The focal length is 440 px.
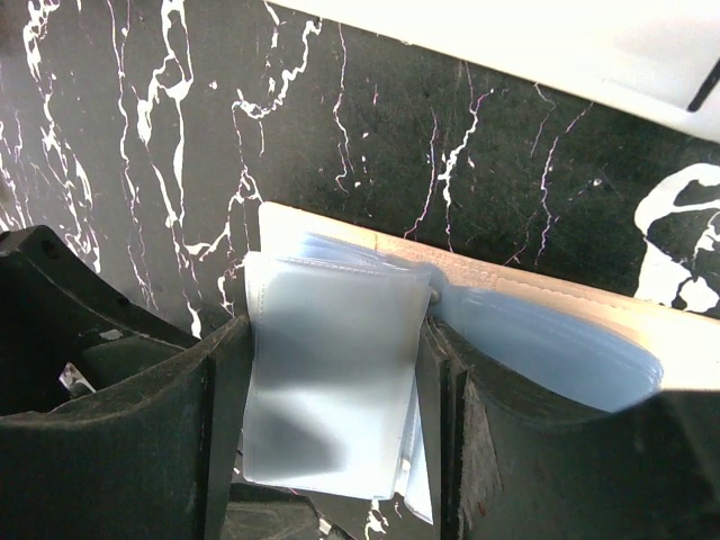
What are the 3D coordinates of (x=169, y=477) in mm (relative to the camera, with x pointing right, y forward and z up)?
(-32, 73, -34)

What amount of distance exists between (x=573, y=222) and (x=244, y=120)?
12.4 cm

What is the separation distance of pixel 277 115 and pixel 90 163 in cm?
15.8

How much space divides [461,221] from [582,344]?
1.90 inches

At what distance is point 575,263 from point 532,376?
0.036m

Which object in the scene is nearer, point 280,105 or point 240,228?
point 280,105

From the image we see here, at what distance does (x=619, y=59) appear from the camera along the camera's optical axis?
7.0 centimetres

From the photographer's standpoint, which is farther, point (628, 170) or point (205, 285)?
point (205, 285)

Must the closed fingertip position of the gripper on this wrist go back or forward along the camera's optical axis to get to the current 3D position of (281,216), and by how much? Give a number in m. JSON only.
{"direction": "forward", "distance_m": 0.027}

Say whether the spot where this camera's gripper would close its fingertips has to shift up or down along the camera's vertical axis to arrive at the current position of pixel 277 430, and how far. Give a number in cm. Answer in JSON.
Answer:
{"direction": "down", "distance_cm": 3.8}

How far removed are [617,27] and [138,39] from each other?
0.196 metres

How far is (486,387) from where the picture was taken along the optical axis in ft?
0.272

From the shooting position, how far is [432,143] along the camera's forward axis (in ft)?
0.427

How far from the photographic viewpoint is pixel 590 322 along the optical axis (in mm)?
119

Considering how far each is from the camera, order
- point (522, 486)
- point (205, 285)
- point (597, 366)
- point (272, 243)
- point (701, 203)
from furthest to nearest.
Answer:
point (205, 285), point (272, 243), point (597, 366), point (701, 203), point (522, 486)

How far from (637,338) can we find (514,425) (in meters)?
0.074

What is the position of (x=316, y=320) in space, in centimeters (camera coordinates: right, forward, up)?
(-1.4, 13.8, -1.4)

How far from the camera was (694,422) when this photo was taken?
0.034 meters

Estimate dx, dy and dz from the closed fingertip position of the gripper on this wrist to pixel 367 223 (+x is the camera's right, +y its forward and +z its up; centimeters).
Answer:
(1.0, 0.5, 3.4)

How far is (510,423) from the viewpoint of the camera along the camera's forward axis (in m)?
0.063

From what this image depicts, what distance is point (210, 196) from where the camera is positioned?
200mm

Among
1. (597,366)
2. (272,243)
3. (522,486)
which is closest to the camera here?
(522,486)

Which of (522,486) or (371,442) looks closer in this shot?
(522,486)

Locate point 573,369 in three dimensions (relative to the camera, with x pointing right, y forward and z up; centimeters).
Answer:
(5.9, 12.3, -2.7)

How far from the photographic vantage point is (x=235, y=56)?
0.162 meters

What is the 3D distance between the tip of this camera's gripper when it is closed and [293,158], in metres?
0.064

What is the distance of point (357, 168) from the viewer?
149 millimetres
